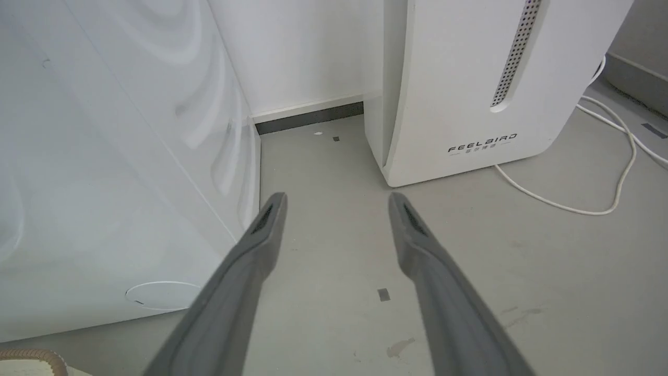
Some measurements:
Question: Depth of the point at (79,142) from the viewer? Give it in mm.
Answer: ~185 mm

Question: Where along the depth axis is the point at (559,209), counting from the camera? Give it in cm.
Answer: ~49.8 cm

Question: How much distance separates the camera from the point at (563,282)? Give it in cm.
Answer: ~40.8 cm

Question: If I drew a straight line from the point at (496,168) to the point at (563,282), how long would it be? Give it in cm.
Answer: ~27.1 cm

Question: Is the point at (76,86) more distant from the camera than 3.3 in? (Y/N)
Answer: Y

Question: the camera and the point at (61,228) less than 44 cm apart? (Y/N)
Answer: Y

